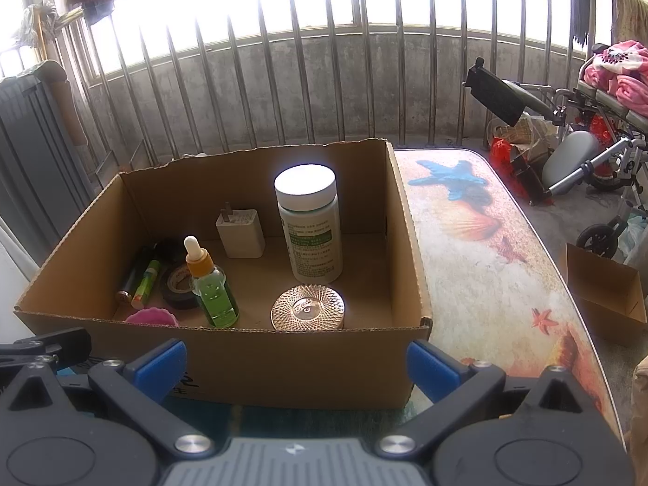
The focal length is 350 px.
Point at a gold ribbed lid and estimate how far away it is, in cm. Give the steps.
Pixel: (304, 307)
Edges: (272, 307), (344, 307)
Span in pixels = 344 − 272 = 72 px
Real span ≈ 6.4 cm
Distance from the camera = focal length × real span / span in pixels = 350 × 6.4 / 72 = 31.1 cm
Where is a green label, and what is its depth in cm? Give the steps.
Pixel: (299, 240)
Edges: (290, 240), (331, 237)
Span in pixels = √((331 − 290)² + (240 − 237)²) = 41 px
Real span ≈ 4.1 cm
Distance from the camera = focal length × real span / span in pixels = 350 × 4.1 / 41 = 35.0 cm
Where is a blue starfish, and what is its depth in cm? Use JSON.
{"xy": [464, 186], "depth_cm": 47.1}
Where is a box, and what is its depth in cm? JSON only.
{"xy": [248, 364], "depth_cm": 23.0}
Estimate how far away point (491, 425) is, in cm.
6.1
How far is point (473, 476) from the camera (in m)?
0.048
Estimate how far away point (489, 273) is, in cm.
34.5
